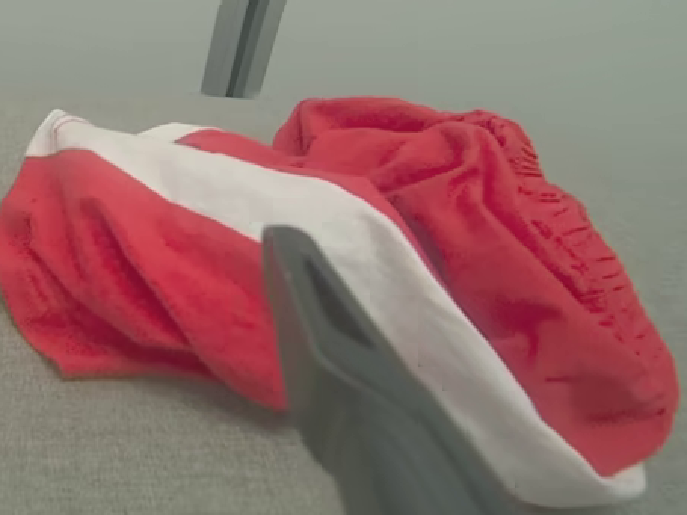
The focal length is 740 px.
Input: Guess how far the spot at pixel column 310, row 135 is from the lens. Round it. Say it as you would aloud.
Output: thirty-two centimetres
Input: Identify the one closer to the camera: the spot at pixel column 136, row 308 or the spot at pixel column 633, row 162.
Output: the spot at pixel column 136, row 308
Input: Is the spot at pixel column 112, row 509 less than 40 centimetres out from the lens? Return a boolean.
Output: true
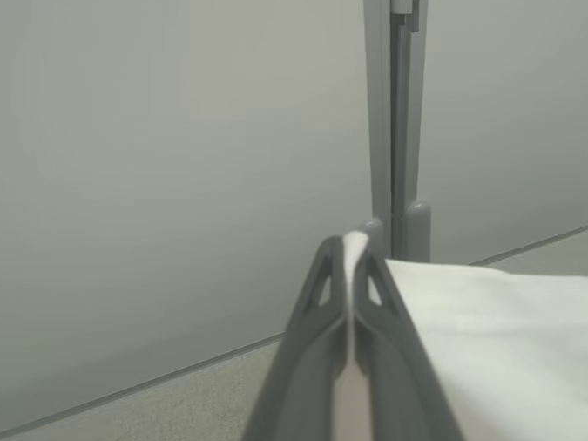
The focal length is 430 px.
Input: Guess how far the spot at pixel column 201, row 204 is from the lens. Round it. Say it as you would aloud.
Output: forty-six centimetres
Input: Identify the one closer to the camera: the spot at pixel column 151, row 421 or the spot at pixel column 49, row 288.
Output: the spot at pixel column 151, row 421
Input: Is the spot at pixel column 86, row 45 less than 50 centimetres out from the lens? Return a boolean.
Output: true
